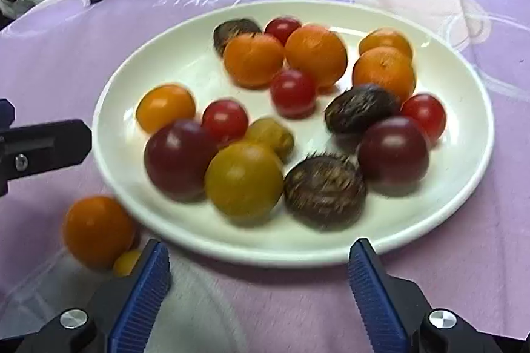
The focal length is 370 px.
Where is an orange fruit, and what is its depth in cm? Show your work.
Location: (313, 49)
Endpoints: (292, 34), (344, 73)
Apparent span = √((344 − 292)² + (73 − 34)²) = 65 px
Physical span ≈ 4.5 cm
Distance = focal length × physical span / apparent span = 370 × 4.5 / 65 = 25.6 cm
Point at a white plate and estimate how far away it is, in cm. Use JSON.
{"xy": [182, 54], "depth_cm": 30.0}
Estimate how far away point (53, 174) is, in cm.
23.9
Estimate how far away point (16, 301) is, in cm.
16.9
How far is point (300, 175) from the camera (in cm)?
18.2
